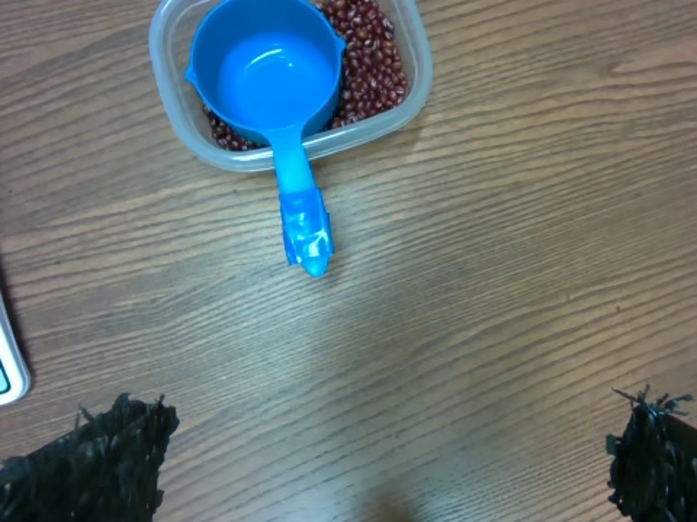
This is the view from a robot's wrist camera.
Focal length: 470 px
tool tip to the small blue scoop along axis	0.277 m
the bowl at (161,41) distance from fingertips	0.274 m
the small blue scoop alignment move from the tool axis	Left by 0.090 m and up by 0.071 m
